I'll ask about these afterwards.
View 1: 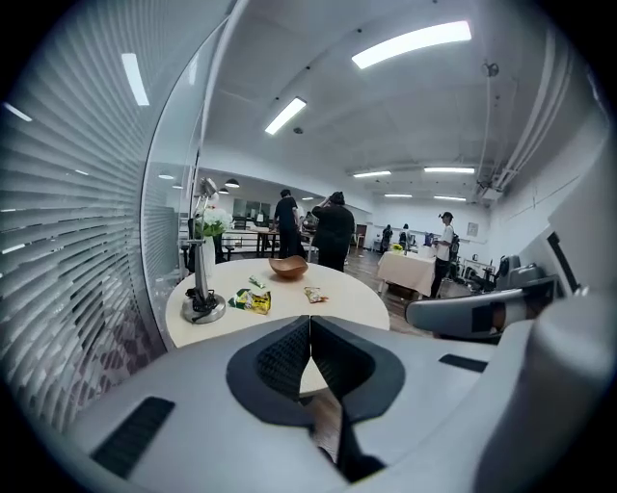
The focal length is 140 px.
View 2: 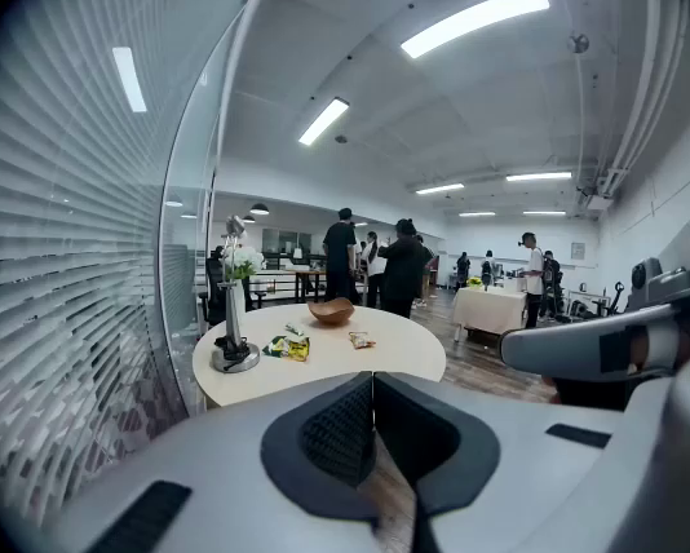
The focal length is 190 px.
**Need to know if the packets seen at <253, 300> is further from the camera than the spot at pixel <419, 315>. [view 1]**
yes

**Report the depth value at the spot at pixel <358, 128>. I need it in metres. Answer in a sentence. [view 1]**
It's about 2.9 m away.

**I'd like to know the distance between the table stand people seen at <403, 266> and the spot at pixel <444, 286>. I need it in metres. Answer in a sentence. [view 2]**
My estimate is 4.1 m.

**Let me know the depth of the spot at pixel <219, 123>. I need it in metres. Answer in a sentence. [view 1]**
It's roughly 2.6 m from the lens.

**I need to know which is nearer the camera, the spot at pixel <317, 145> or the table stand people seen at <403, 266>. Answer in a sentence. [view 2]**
The nearer one is the table stand people seen at <403, 266>.

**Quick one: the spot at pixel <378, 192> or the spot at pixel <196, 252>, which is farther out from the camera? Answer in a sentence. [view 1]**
The spot at pixel <378, 192> is further.

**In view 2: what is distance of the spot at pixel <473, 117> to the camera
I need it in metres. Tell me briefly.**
2.3 m from the camera.

